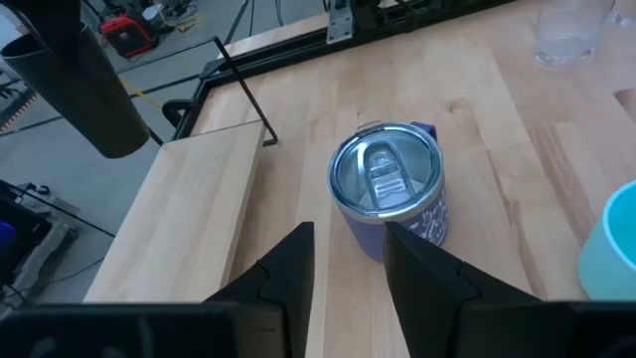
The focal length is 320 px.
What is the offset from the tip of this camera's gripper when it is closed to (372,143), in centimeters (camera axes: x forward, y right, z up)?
(18.7, 3.8, 5.5)

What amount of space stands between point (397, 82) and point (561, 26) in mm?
210

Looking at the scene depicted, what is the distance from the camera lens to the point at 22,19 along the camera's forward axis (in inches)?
9.91

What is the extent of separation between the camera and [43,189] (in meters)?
2.358

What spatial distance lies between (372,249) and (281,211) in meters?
0.155

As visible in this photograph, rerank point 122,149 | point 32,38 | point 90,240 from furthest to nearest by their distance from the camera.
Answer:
point 90,240 → point 122,149 → point 32,38

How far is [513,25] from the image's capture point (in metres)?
0.485

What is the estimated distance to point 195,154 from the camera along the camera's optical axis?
490mm

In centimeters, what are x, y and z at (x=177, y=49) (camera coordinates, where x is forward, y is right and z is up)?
(338.3, -151.4, 141.0)

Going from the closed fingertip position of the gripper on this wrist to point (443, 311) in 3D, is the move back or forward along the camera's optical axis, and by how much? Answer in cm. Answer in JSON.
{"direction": "back", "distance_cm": 4.5}

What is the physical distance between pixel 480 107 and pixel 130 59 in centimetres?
432.4

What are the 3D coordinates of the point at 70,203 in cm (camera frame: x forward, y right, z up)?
(213.8, -168.1, -14.0)

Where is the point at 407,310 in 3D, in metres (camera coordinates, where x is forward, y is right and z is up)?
(0.083, 0.023, -0.033)

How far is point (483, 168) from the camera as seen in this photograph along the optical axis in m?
0.359

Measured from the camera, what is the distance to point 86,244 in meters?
1.832

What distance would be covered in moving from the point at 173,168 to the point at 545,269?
1.571 feet

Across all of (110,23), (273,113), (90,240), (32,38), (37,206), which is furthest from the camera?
(110,23)

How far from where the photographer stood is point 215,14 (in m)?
3.627

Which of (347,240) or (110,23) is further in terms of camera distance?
(110,23)

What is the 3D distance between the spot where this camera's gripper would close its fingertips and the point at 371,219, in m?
0.151

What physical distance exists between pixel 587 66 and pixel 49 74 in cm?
58.4

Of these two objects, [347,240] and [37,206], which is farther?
[37,206]

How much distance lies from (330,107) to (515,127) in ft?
0.863

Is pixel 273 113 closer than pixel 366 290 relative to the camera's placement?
No

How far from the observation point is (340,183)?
0.930 feet

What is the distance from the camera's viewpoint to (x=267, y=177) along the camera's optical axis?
0.473 m

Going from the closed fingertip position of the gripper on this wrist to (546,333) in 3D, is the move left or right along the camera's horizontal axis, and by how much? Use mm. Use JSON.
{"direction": "right", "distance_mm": 18}
